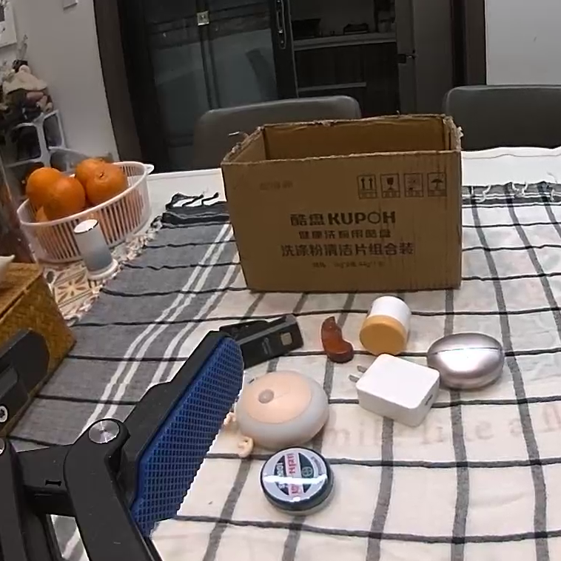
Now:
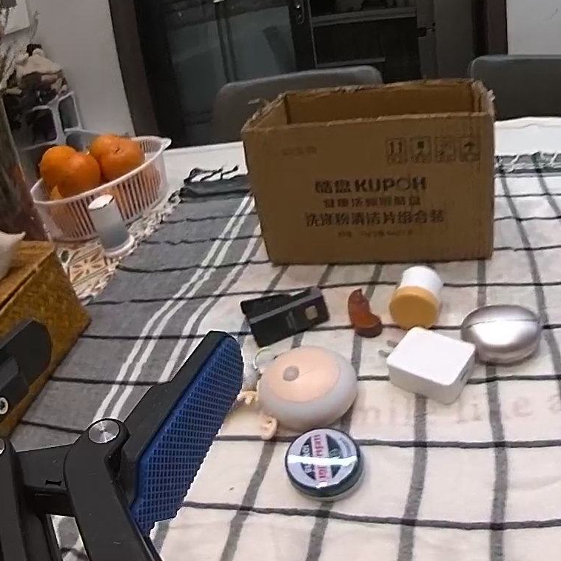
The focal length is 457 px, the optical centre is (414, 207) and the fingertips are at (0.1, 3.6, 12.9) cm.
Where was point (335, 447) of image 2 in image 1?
[307, 465]
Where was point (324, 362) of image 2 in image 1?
[297, 386]
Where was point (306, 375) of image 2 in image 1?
[280, 398]
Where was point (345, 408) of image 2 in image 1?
[317, 429]
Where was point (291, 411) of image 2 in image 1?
[266, 431]
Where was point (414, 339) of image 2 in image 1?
[383, 365]
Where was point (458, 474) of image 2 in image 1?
[422, 491]
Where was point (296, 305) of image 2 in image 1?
[272, 331]
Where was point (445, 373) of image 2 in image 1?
[412, 397]
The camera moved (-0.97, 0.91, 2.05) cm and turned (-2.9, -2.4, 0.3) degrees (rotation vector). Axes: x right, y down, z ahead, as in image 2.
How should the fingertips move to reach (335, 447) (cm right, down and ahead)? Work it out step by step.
Match in image 1: (307, 465)
Lens distortion: too large to triangulate
Depth ≈ 25.1 cm
Right of the camera ≈ -4.8 cm
Down from the camera ≈ 14.8 cm
From the fingertips = (right, down, depth) - fingertips = (-4.8, 14.8, 25.1) - (0.1, 3.6, 12.9) = (-4.9, 11.2, 12.2) cm
Is that point where the fingertips would close? no
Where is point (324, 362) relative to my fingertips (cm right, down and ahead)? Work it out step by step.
Match in image 1: (297, 386)
Lens distortion: too large to triangulate
Depth ≈ 30.1 cm
Right of the camera ≈ -6.2 cm
Down from the camera ≈ 10.7 cm
From the fingertips = (right, down, depth) - fingertips = (-6.2, 10.7, 30.1) - (0.1, 3.6, 12.9) = (-6.3, 7.1, 17.2) cm
Is that point where the fingertips would close? no
